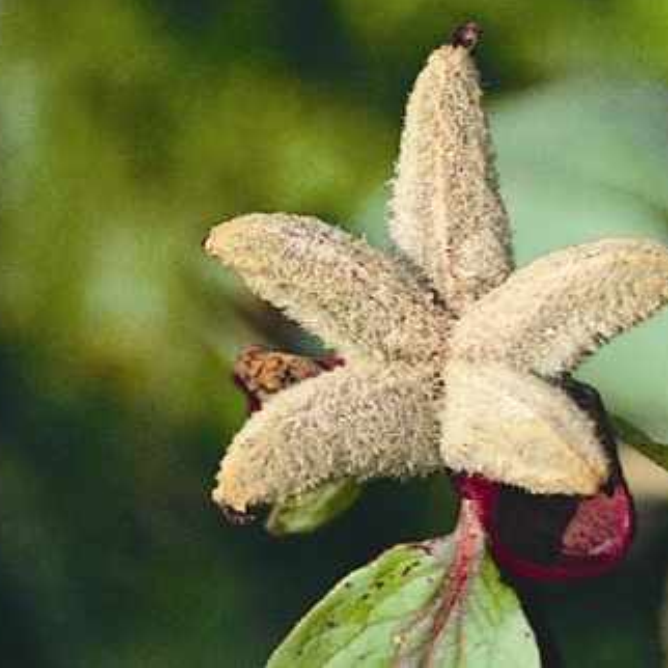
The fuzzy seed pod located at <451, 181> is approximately 12 mm in width.
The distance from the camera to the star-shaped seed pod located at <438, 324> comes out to 314 mm.
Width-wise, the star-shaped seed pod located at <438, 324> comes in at 57 mm.
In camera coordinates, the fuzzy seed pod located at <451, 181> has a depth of 318 mm.
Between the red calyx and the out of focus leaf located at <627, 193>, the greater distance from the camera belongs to the out of focus leaf.
